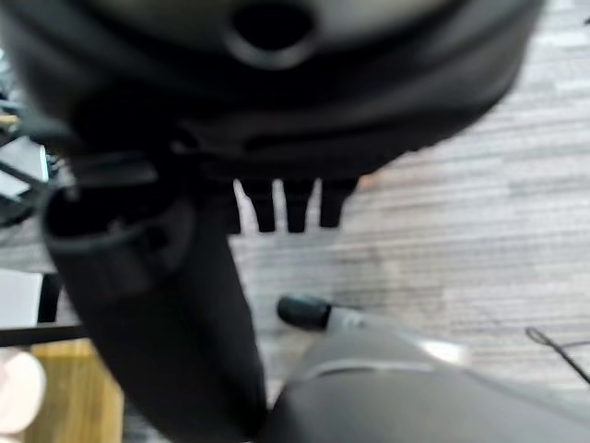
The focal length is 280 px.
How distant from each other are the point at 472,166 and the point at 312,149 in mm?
631

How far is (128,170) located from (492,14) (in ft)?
0.250

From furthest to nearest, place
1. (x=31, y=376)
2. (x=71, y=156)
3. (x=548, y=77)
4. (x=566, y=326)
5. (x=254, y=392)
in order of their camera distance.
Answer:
(x=548, y=77), (x=566, y=326), (x=31, y=376), (x=254, y=392), (x=71, y=156)

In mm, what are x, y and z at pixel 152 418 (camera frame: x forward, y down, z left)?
(90, 60, 45)

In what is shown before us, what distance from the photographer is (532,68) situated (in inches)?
23.24

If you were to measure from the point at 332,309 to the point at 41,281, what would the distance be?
0.645 metres

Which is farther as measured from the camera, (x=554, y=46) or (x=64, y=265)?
(x=554, y=46)

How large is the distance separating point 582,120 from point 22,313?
1220 mm

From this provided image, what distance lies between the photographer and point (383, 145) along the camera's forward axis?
62 millimetres

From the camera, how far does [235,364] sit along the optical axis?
95mm

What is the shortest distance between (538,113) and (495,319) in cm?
43.2

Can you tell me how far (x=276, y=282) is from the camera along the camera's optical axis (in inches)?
22.88

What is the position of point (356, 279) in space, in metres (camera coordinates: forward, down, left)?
(0.555, 0.095, -0.128)

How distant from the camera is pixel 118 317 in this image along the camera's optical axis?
7.0 centimetres

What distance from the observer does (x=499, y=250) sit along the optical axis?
0.525 metres

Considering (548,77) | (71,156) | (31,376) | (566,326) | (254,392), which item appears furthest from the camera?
(548,77)

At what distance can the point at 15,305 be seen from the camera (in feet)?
1.884

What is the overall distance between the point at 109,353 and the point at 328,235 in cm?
52.1

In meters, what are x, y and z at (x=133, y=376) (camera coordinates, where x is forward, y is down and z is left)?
(0.080, 0.041, 0.046)

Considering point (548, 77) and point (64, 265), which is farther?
point (548, 77)

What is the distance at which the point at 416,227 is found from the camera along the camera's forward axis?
55.6 cm

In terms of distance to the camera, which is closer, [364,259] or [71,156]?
[71,156]

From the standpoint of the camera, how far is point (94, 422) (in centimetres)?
47.5
